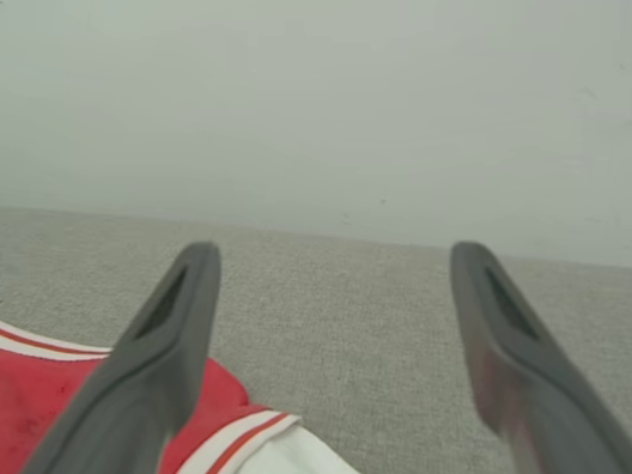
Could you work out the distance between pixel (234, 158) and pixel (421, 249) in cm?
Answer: roughly 25.6 cm
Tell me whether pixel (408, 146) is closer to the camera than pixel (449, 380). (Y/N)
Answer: N
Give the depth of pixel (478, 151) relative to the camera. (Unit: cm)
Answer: roughly 56.5 cm
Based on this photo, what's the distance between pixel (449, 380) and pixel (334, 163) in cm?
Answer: roughly 33.9 cm
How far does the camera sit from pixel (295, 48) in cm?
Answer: roughly 55.9 cm
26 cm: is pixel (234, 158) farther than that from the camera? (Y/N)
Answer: Y
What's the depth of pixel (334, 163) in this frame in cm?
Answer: roughly 60.0 cm
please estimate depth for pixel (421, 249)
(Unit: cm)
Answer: roughly 45.3 cm
